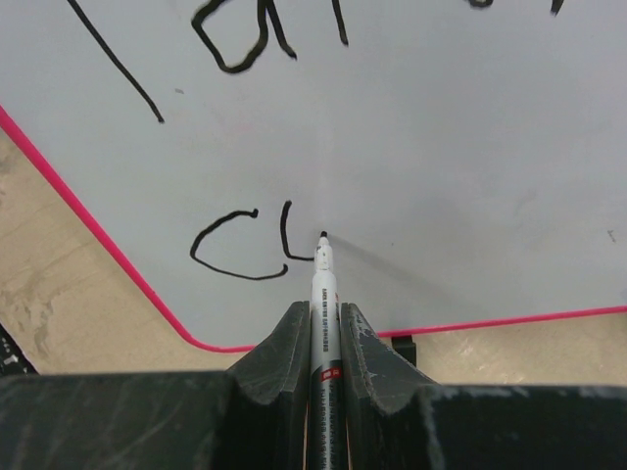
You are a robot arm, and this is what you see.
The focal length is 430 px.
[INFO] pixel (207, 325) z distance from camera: 25.9 centimeters
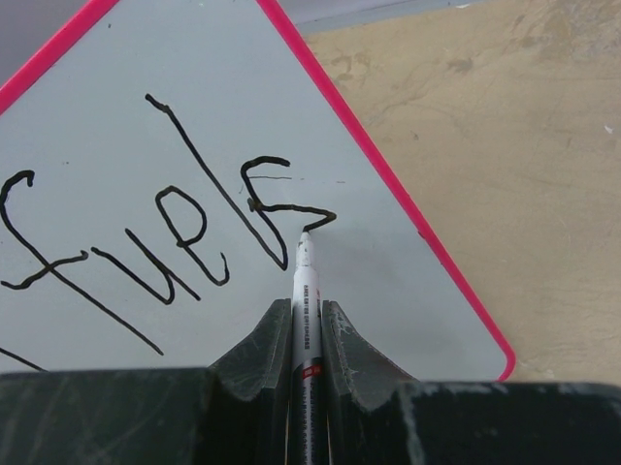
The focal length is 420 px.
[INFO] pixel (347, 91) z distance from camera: 44.0 centimeters
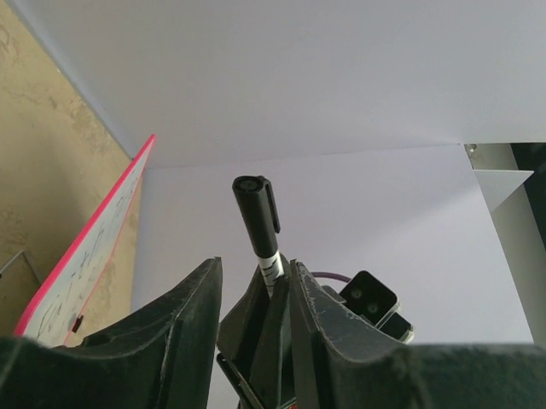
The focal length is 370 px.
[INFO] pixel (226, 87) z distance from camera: 76.2 centimeters
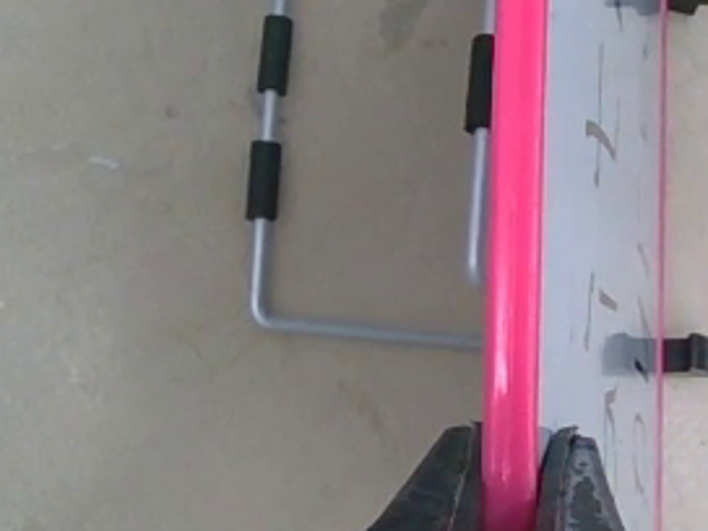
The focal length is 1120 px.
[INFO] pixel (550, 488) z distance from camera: 11.6 centimeters
